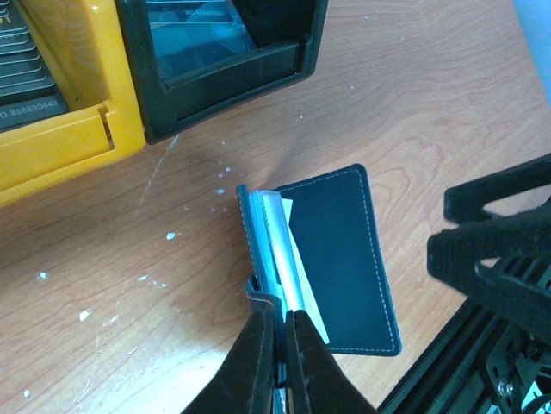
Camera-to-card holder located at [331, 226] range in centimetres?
About 19.2cm
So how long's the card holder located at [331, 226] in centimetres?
About 10.2cm
